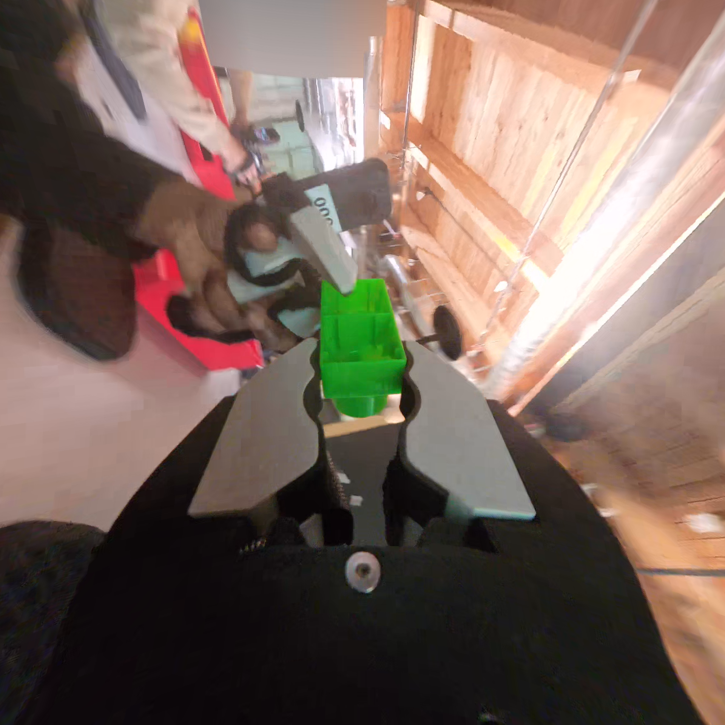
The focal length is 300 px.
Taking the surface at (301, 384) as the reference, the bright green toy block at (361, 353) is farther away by 31 millimetres.
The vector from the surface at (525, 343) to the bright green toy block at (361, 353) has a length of 2752 millimetres.
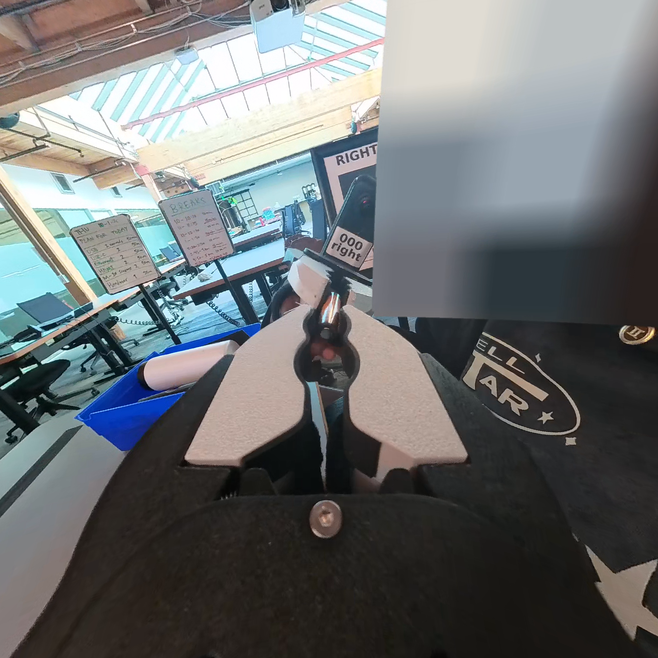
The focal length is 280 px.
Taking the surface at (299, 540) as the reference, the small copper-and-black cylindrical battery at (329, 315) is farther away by 91 millimetres.
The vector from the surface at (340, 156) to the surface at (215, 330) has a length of 3127 millimetres.
